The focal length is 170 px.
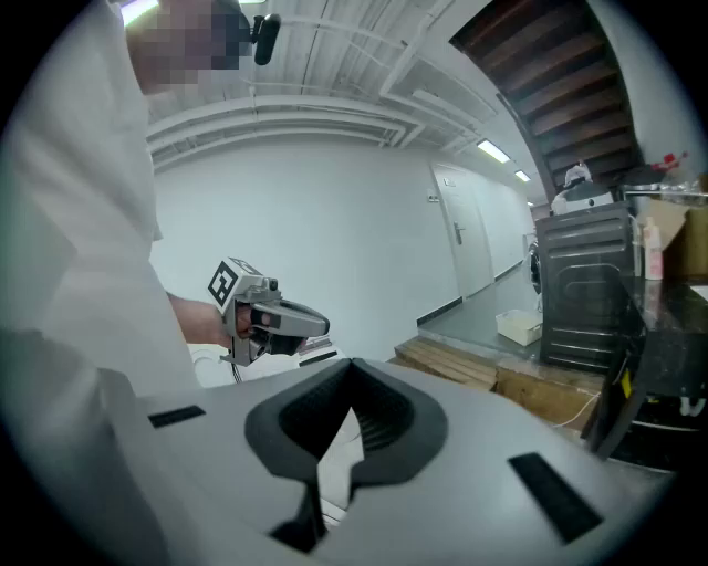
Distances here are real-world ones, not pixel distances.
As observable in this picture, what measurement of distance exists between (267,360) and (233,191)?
1.50 meters

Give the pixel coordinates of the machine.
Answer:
(586, 291)

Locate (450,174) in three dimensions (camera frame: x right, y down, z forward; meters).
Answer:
(1.615, -1.755, 2.324)

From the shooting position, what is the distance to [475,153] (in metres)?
2.62

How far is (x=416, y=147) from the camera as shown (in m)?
2.05

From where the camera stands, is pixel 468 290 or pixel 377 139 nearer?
pixel 377 139

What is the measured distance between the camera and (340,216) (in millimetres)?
1551

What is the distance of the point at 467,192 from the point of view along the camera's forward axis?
247.3cm

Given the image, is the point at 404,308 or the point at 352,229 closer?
the point at 352,229

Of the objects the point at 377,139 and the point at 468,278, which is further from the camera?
the point at 468,278

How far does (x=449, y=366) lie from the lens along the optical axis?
114.5cm

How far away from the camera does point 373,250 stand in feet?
5.47

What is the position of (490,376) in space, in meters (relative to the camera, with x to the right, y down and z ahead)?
(0.946, 0.695, 0.869)

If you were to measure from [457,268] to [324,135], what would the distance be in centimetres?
242.6

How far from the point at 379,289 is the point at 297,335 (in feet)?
4.97

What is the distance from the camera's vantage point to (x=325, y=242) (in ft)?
4.88

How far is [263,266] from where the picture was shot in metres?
1.28

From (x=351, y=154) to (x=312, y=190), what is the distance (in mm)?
699
